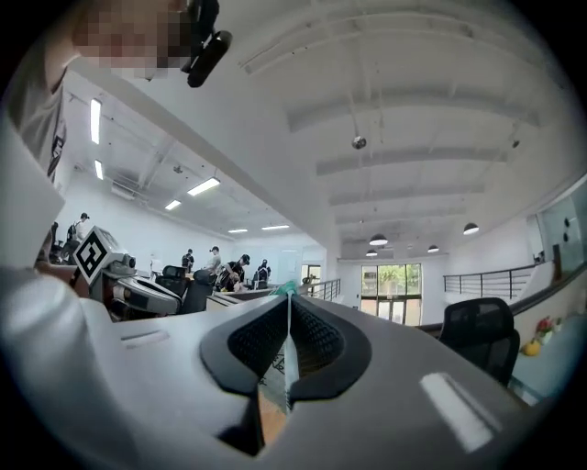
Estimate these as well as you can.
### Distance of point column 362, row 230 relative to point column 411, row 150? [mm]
approx. 4138 millimetres

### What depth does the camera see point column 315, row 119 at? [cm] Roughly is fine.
approx. 188 centimetres

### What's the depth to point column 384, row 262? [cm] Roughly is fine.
approx. 589 centimetres

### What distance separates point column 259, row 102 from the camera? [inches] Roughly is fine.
approx. 56 inches

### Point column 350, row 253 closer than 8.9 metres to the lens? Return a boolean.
true

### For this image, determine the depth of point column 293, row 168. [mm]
approx. 2295 millimetres

